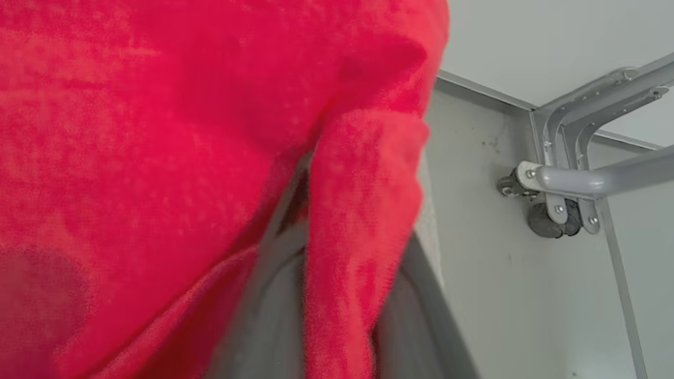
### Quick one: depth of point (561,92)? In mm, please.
769

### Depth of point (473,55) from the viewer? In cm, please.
68.9

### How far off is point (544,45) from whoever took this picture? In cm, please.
65.0

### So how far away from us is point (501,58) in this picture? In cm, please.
68.8

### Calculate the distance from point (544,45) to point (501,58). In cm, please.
6.3

